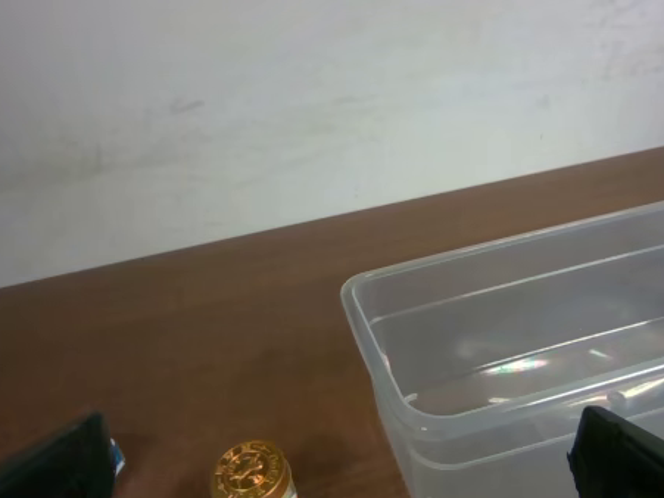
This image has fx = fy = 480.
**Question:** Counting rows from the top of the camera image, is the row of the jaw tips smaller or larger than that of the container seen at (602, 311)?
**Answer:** Larger.

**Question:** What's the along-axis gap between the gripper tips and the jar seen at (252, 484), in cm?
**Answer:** About 9.2 centimetres.

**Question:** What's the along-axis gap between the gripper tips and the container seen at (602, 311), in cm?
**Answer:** About 23.1 centimetres.

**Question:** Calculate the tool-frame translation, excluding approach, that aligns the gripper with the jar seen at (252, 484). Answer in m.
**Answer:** Left 0.046 metres / down 0.126 metres.

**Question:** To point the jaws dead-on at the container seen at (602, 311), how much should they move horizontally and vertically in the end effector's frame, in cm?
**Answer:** Right 18.9 centimetres / down 11.2 centimetres.

